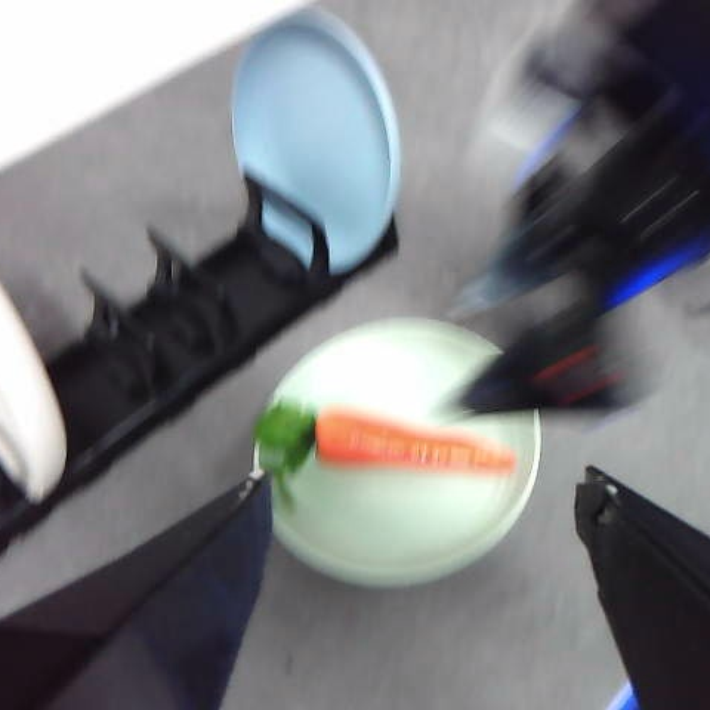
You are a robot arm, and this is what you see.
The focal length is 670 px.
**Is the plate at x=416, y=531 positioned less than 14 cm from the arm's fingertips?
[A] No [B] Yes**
A

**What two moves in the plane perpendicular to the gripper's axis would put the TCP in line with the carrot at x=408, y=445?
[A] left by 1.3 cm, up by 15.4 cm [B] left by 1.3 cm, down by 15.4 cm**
B

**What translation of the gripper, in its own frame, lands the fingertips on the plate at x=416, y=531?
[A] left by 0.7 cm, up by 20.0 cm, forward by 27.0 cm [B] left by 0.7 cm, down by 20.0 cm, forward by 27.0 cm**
B

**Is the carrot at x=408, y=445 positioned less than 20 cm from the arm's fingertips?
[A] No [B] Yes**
A

